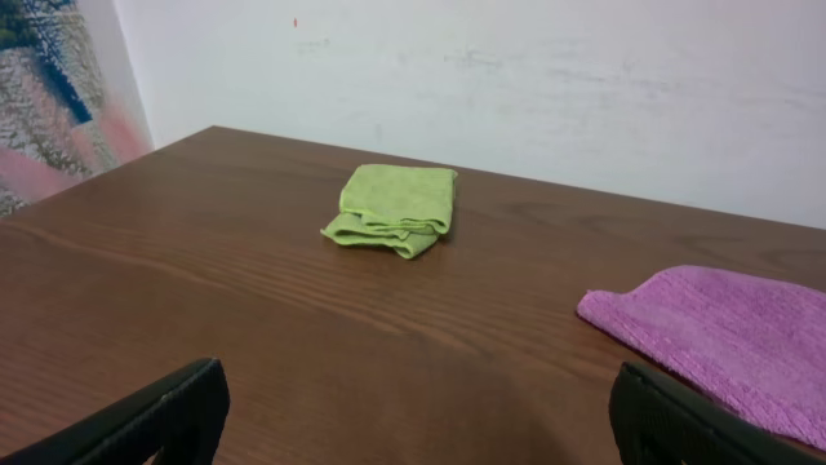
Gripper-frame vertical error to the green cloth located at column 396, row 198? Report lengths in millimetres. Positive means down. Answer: 93
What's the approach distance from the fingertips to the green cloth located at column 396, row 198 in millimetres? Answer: 351
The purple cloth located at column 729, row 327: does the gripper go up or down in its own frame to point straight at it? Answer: down
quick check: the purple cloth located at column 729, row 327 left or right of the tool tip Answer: right
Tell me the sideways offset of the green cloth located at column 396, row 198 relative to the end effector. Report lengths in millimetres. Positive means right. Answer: -22
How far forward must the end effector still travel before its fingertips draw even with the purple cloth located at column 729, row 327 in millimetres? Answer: 218
